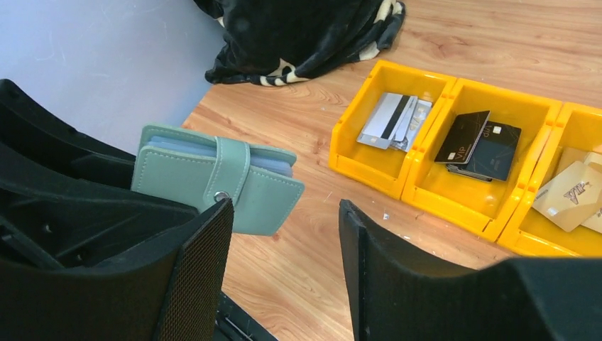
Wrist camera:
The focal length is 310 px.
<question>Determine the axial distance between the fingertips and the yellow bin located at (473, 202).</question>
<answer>About 149 mm.</answer>
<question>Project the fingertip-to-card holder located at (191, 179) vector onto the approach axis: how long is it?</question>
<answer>About 33 mm.</answer>
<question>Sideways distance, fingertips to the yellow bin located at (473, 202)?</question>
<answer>240 mm right.</answer>
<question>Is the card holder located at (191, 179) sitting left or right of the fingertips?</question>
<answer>Left.</answer>
